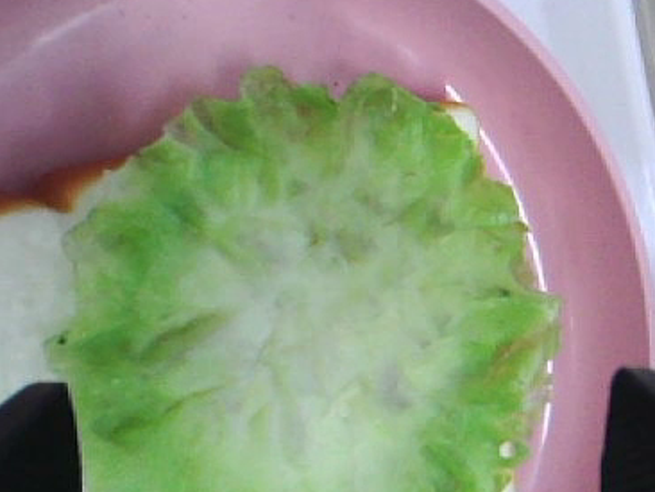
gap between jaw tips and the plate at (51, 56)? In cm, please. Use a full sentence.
Measured from the fingertips, the plate at (51, 56) is 10.4 cm away.
